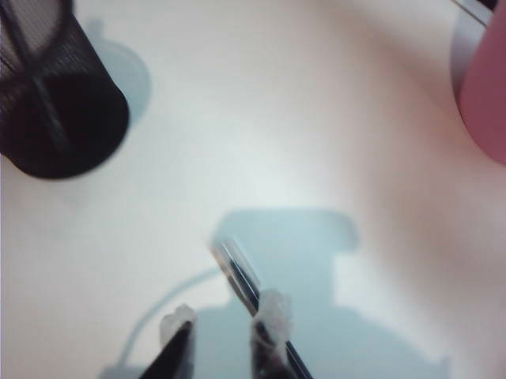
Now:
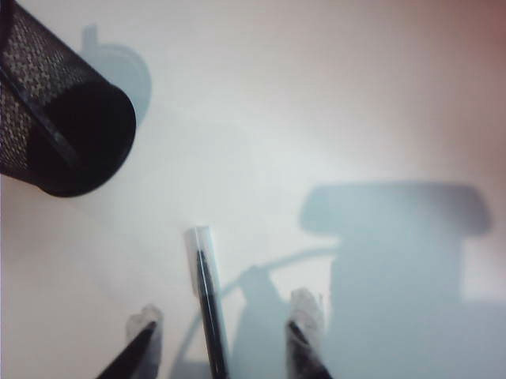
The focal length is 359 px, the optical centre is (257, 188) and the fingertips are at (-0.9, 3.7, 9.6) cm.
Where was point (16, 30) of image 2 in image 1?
[66, 28]
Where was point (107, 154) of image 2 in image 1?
[97, 147]
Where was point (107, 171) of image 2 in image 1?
[90, 162]
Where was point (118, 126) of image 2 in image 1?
[112, 126]
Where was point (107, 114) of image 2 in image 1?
[108, 112]
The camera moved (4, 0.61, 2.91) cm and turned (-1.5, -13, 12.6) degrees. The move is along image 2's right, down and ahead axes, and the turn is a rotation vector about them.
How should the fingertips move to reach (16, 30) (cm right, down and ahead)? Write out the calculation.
Same point in image 1: (66, 28)
Lens distortion: small
Corrected for the turn = (66, 28) rotated by (1.5, 13, -12.6) degrees = (131, 66)
Shift in x = 131 - 16 = 115 px
Pixels from centre = 131 - 257 = -126 px
Depth = (focal length * move right - pixels from centre * move ahead) / shift = (359 * 4 - (-126) * 2.91) / 115 = (1436 - (-366.66)) / 115 = 1802.66 / 115 = 15.7 cm
Right of the camera = (x - centre x) * depth / focal length = (16 - 257) * 15.7 / 359 = -10.5 cm
Down from the camera = (y - centre y) * depth / focal length = (30 - 188) * 15.7 / 359 = -6.9 cm
From the fingertips = (right, down, depth) - fingertips = (-10.5, -6.9, 15.7) - (-0.9, 3.7, 9.6) = (-9.6, -10.6, 6.1) cm
Between the fingers? no
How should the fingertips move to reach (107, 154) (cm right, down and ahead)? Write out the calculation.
Same point in image 1: (97, 147)
Lens distortion: small
Corrected for the turn = (97, 147) rotated by (1.5, 13, -12.6) degrees = (181, 166)
Shift in x = 181 - 107 = 74 px
Pixels from centre = 181 - 257 = -76 px
Depth = (focal length * move right - pixels from centre * move ahead) / shift = (359 * 4 - (-76) * 2.91) / 74 = (1436 - (-221.16)) / 74 = 1657.16 / 74 = 22.4 cm
Right of the camera = (x - centre x) * depth / focal length = (107 - 257) * 22.4 / 359 = -9.4 cm
Down from the camera = (y - centre y) * depth / focal length = (154 - 188) * 22.4 / 359 = -2.1 cm
From the fingertips = (right, down, depth) - fingertips = (-9.4, -2.1, 22.4) - (-0.9, 3.7, 9.6) = (-8.5, -5.8, 12.8) cm
Between the fingers? no
